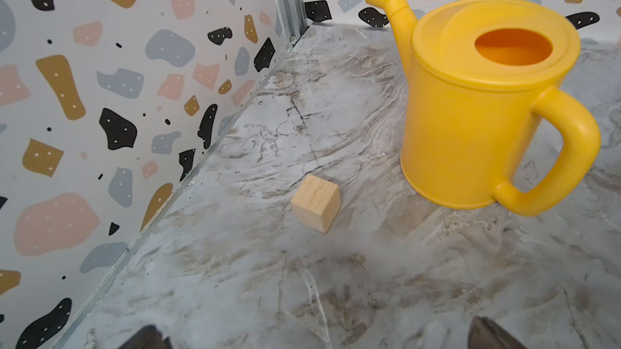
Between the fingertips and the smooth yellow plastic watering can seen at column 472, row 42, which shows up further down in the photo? the fingertips
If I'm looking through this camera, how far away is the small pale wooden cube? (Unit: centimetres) 24.7 cm
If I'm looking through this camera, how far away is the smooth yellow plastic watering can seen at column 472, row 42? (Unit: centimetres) 19.1 cm
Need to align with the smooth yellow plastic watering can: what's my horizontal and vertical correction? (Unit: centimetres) 9.5 cm right, then 6.5 cm up
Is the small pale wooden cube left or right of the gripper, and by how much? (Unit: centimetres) 0.2 cm left
